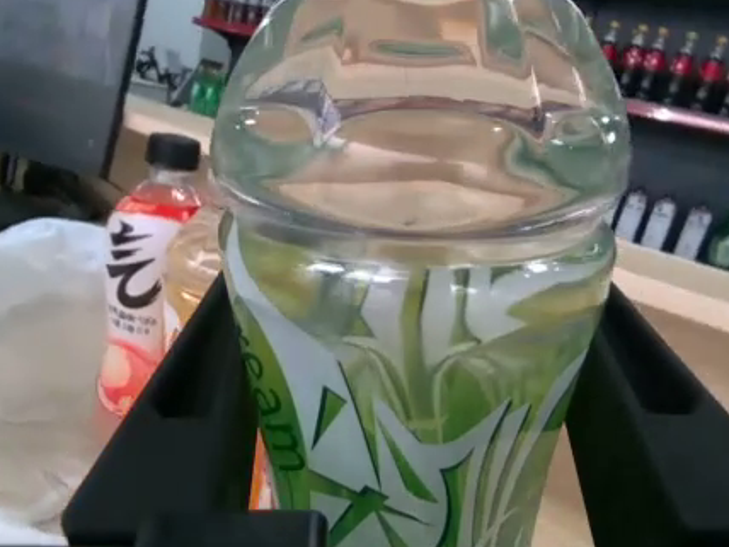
In this picture, how far from the camera is pixel column 31, row 515? Tell me briefly.
Pixel column 31, row 515 has a depth from the camera of 309 mm.
In this picture, how far from the camera is pixel column 58, row 491? Tell me briefly.
Pixel column 58, row 491 has a depth from the camera of 330 mm.
In this picture, how far from the camera is pixel column 717, row 246? Tell me briefly.
Pixel column 717, row 246 has a depth from the camera of 1701 mm.
In this picture, how far from the camera is pixel column 697, row 133? Tell me briefly.
Pixel column 697, row 133 has a depth from the camera of 1833 mm.
In this picture, how far from the camera is pixel column 665, row 43? Tell me briefly.
Pixel column 665, row 43 has a depth from the camera of 1717 mm.
In this picture, how far from the camera is pixel column 43, row 406? Tell me briefly.
Pixel column 43, row 406 has a depth from the camera of 390 mm.
